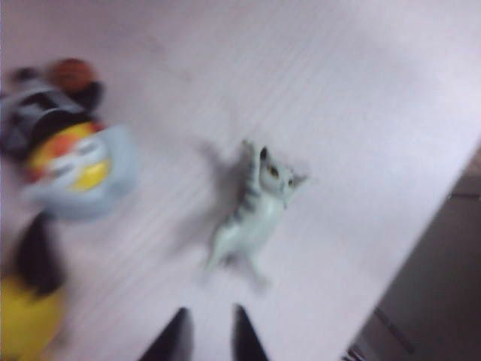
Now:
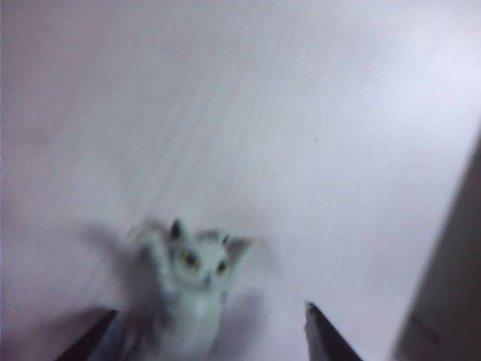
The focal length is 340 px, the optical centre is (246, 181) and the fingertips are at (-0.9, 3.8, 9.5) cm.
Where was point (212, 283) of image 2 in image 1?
[284, 190]
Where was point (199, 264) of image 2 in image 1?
[279, 174]
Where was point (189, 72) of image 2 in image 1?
[288, 52]
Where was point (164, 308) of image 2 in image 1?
[248, 200]
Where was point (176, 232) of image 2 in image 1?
[264, 154]
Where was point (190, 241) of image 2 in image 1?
[273, 161]
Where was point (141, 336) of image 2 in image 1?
[229, 214]
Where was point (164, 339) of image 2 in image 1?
[245, 218]
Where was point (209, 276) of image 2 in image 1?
[283, 184]
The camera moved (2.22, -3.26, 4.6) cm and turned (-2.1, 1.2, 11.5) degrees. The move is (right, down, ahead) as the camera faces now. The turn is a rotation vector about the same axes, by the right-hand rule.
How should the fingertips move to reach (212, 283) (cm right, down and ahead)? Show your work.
Same point in image 1: (284, 190)
Lens distortion: small
With the camera's turn undone = (284, 190) rotated by (2.1, -1.2, -11.5) degrees = (277, 171)
Parallax in y = 171 - 283 = -112 px
Pixels from centre = 171 - 181 = -10 px
Depth = (focal length * move down - pixels from centre * move ahead) / parallax = (340 * (-3.26) - (-10) * 4.6) / (-112) = (-1108.4 - (-46)) / (-112) = -1062.4 / (-112) = 9.5 cm
Right of the camera = (x - centre x) * depth / focal length = (212 - 246) * 9.5 / 340 = -0.9 cm
Down from the camera = (y - centre y) * depth / focal length = (283 - 181) * 9.5 / 340 = 2.9 cm
Offset = (right, down, depth) - fingertips = (-0.9, 2.9, 9.5) - (-0.9, 3.8, 9.5) = (0.0, -0.9, 0.0) cm
Would closing now pinch that exact spot? yes
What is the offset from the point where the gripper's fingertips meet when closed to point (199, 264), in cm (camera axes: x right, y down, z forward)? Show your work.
Same point in image 1: (279, 174)
Lens distortion: small
With the camera's turn undone = (279, 174) rotated by (2.1, -1.2, -11.5) degrees = (269, 156)
Parallax in y = 156 - 264 = -108 px
Pixels from centre = 156 - 181 = -25 px
Depth = (focal length * move down - pixels from centre * move ahead) / parallax = (340 * (-3.26) - (-25) * 4.6) / (-108) = (-1108.4 - (-115)) / (-108) = -993.4 / (-108) = 9.2 cm
Right of the camera = (x - centre x) * depth / focal length = (199 - 246) * 9.2 / 340 = -1.3 cm
Down from the camera = (y - centre y) * depth / focal length = (264 - 181) * 9.2 / 340 = 2.2 cm
Offset = (right, down, depth) - fingertips = (-1.3, 2.2, 9.2) - (-0.9, 3.8, 9.5) = (-0.4, -1.6, -0.3) cm
Would closing now pinch that exact spot? maybe
